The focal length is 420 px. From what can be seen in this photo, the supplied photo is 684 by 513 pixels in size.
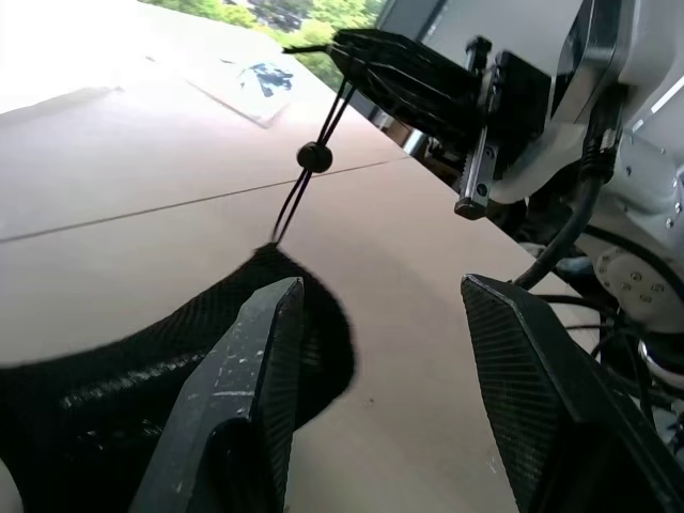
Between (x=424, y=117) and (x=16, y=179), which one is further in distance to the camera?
(x=16, y=179)

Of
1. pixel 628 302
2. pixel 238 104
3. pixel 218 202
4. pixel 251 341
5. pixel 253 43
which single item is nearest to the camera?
pixel 251 341

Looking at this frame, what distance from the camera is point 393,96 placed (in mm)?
189

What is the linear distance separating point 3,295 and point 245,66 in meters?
0.483

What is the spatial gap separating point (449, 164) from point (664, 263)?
128 mm

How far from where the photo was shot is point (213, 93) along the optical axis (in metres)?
0.490

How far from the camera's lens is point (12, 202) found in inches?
9.88

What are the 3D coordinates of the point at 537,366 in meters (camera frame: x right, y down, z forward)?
(0.030, 0.017, 0.065)

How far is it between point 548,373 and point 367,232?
0.378 metres

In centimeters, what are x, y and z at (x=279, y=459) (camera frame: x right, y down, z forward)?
(-1.0, 3.2, 6.8)

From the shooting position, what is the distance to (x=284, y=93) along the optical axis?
601 millimetres

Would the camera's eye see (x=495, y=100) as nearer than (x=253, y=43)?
Yes

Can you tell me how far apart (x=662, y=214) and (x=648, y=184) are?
23 mm

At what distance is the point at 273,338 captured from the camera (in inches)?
2.80

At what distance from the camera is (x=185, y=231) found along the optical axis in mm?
307

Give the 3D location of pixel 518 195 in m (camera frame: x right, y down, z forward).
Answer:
(0.085, -0.031, 0.202)

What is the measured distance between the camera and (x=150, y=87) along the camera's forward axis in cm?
43.6

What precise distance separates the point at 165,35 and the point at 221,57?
2.92 inches

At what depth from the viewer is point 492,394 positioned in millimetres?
84

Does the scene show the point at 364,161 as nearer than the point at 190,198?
No

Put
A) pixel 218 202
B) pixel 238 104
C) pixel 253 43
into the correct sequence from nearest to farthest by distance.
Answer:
pixel 218 202
pixel 238 104
pixel 253 43

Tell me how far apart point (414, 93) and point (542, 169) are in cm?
6.7

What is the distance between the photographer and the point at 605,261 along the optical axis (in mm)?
243
